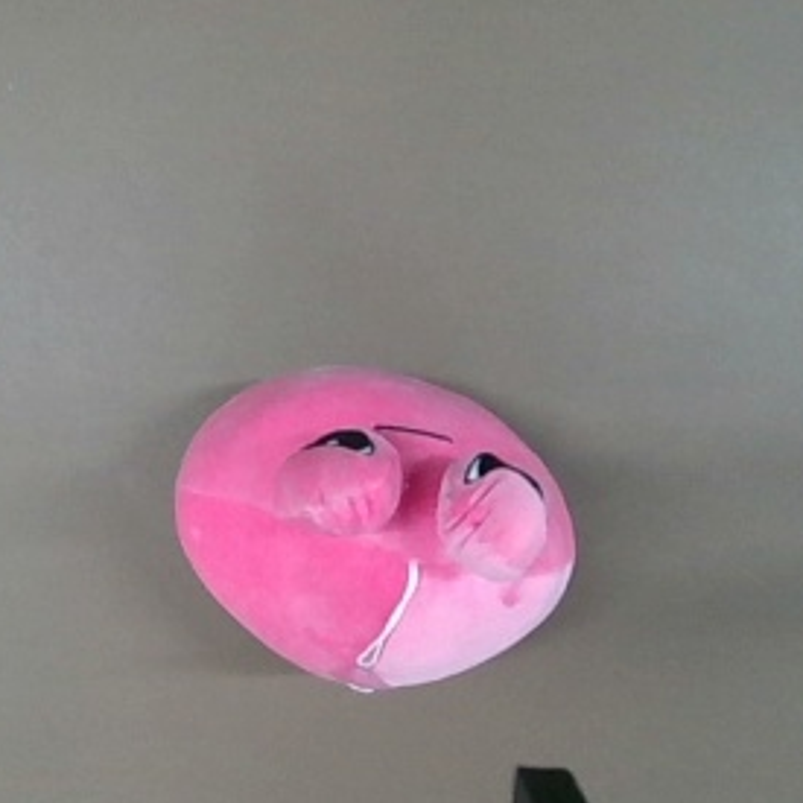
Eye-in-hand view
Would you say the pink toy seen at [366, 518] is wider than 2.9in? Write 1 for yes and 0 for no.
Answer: 1
